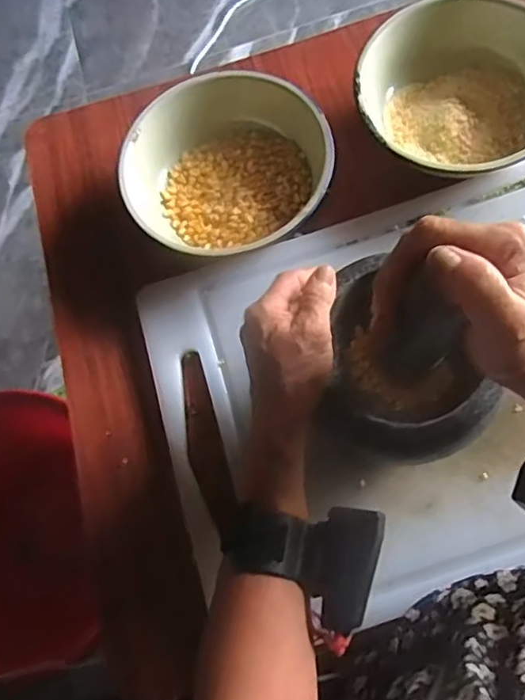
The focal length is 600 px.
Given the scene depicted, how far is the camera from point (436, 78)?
0.602 meters

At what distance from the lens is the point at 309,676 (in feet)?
1.127

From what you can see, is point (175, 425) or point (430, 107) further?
point (430, 107)

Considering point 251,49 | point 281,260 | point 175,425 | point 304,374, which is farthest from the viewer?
point 251,49

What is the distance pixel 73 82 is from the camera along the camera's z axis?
1.275 m

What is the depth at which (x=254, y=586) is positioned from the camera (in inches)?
13.36

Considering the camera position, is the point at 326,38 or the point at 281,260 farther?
the point at 326,38

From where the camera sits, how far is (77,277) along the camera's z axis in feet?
1.899

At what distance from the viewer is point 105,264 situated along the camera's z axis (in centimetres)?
58.0

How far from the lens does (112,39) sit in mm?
1287

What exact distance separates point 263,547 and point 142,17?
50.31 inches

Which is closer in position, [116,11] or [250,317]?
[250,317]

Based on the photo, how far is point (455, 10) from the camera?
558mm

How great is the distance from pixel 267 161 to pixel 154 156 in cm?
10.9

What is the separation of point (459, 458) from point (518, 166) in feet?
0.922

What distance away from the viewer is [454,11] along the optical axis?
1.833ft

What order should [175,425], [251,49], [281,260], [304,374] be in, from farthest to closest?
[251,49] > [281,260] > [175,425] > [304,374]

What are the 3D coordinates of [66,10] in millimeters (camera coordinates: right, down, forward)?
(-426, -742, 1349)

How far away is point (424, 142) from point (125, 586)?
0.478 meters

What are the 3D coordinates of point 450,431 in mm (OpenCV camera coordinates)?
(122, 53, 385)

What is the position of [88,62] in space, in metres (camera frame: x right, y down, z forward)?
(-0.362, -0.599, 1.285)

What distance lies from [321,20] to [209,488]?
1.119 m

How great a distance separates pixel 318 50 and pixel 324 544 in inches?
20.55
